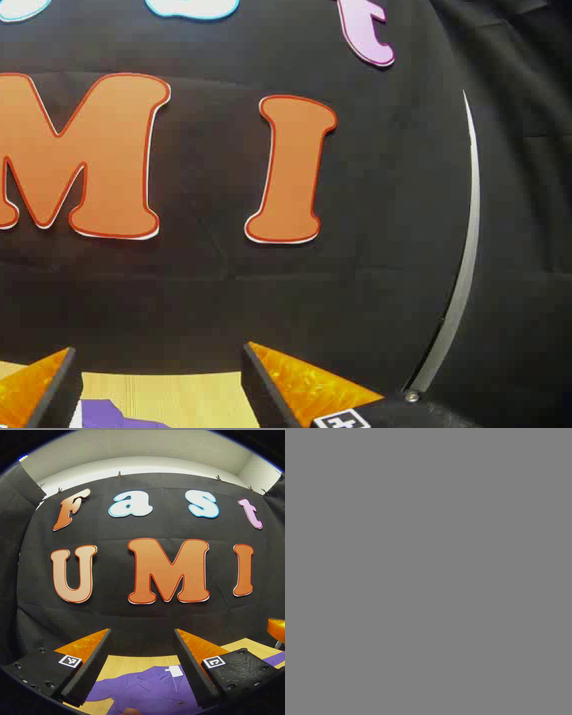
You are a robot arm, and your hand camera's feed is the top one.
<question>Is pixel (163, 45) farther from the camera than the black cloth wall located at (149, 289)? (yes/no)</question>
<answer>no</answer>
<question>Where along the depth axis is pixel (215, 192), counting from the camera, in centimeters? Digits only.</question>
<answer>52.9</answer>
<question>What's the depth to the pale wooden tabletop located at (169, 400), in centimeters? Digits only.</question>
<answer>52.0</answer>
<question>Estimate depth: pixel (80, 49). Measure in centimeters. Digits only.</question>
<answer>37.6</answer>
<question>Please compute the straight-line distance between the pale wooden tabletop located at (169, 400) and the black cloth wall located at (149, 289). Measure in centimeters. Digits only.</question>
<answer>28.0</answer>
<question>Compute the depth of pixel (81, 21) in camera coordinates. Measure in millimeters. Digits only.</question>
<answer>367</answer>
